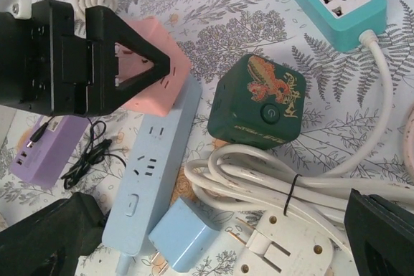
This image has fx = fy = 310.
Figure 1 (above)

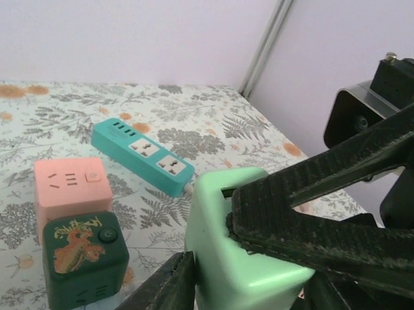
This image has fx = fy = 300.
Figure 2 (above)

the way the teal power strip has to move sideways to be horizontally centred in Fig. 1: left.
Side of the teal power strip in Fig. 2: left.
